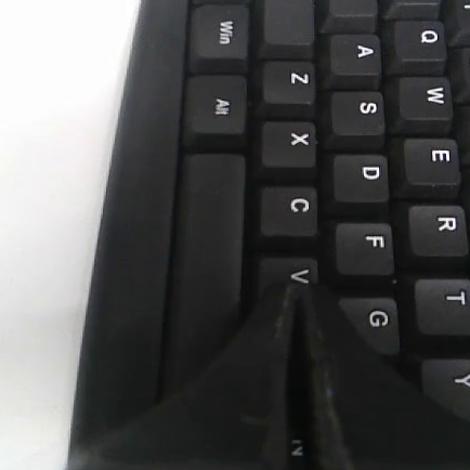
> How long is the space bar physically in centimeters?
Approximately 5.2 cm
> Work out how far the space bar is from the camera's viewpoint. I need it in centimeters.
Approximately 13.1 cm
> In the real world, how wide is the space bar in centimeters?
Approximately 1.7 cm
